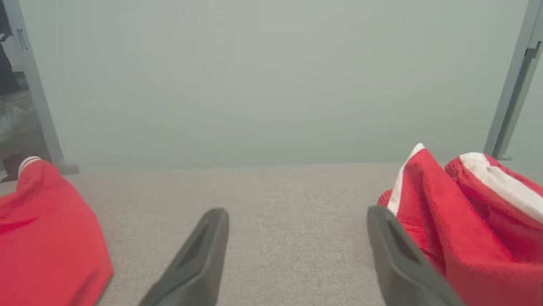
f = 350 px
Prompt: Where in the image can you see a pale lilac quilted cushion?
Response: I don't see the pale lilac quilted cushion anywhere in the frame.

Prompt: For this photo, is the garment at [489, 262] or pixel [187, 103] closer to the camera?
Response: The garment at [489, 262].

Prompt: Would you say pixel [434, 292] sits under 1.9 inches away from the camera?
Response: No.

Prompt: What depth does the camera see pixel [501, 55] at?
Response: 27.9 inches.

